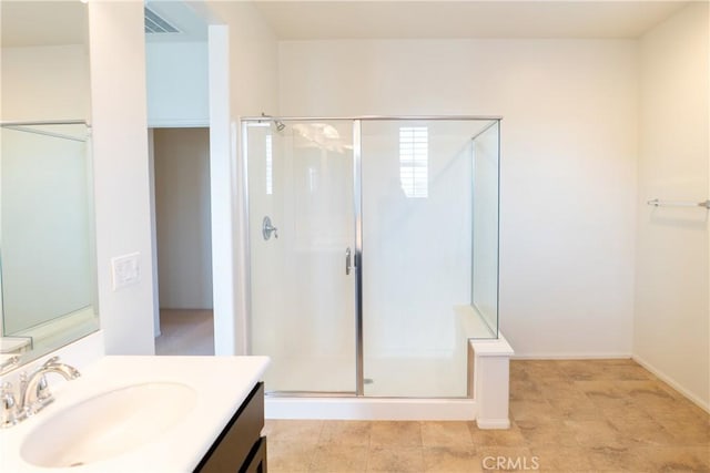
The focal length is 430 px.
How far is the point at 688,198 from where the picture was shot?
9.44ft

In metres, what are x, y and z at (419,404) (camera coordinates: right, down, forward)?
(0.39, 1.02, 2.60)

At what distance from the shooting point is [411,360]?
335cm

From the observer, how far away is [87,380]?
4.09 feet

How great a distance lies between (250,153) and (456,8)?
5.57ft

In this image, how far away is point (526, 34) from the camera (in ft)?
11.1

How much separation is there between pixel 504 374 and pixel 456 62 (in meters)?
2.44

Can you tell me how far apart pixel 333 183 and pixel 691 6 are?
2669 mm

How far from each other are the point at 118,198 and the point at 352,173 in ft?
6.72

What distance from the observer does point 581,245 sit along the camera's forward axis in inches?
140

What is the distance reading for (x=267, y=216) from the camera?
307 cm

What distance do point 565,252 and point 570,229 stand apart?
187 mm

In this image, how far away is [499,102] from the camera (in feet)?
11.5

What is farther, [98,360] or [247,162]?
[247,162]

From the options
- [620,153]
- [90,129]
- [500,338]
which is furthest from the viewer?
[620,153]

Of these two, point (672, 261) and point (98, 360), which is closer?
point (98, 360)

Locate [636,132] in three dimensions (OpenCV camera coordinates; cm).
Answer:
(227, -84, 347)

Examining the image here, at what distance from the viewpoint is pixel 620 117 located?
3473mm

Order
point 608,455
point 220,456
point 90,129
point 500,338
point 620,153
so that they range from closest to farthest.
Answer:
point 220,456 < point 90,129 < point 608,455 < point 500,338 < point 620,153

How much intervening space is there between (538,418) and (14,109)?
9.50 ft

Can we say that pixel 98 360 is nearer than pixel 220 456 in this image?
No

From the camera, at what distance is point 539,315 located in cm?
360

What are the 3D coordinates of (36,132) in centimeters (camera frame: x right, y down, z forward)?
(-88, -29, 119)
